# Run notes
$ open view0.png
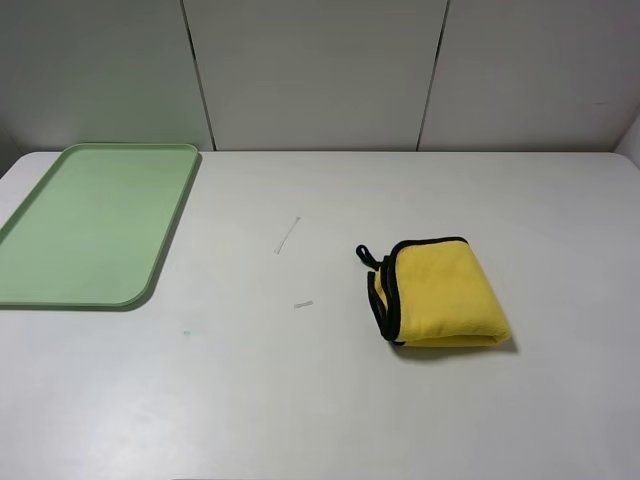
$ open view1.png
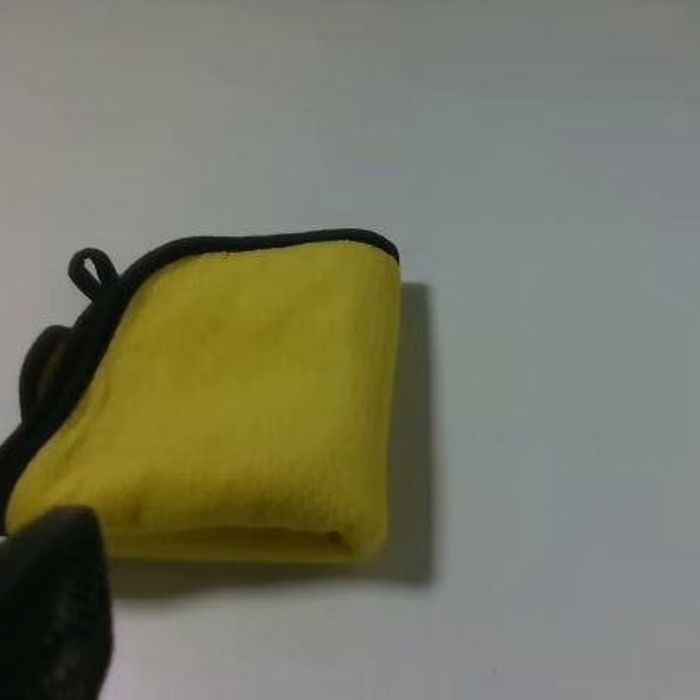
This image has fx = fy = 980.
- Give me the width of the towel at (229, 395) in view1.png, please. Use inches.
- Around 6 inches, I'd say.
